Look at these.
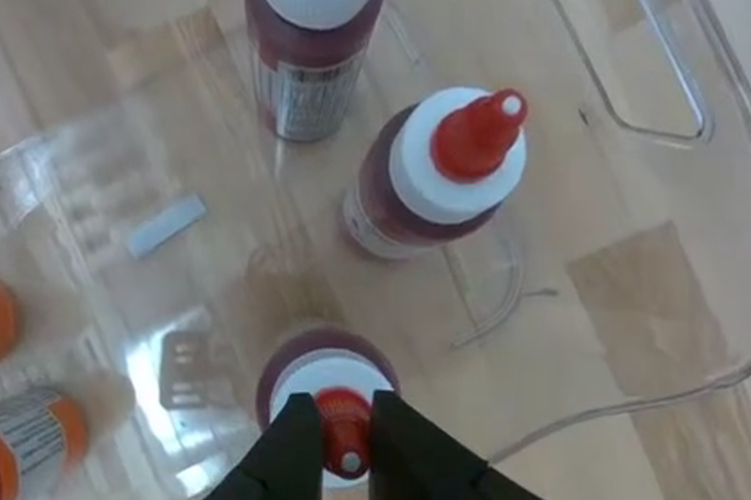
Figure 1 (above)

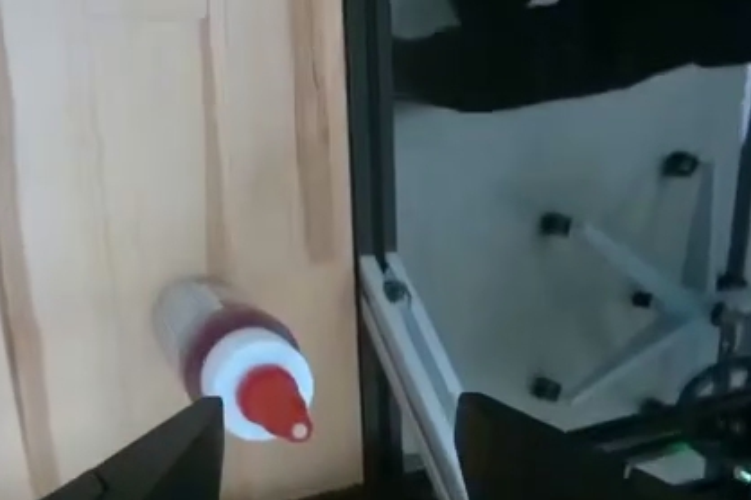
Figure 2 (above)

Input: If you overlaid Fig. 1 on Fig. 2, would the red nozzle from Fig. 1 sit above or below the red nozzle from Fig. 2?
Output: above
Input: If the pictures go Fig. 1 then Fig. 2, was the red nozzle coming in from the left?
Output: no
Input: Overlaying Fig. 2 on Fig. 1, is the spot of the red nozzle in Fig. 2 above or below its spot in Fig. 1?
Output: below
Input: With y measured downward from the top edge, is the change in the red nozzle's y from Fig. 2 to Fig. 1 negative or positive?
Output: negative
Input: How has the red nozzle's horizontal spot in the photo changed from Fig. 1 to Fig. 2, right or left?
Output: left
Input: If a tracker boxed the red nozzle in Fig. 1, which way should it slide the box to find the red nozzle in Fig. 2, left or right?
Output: left
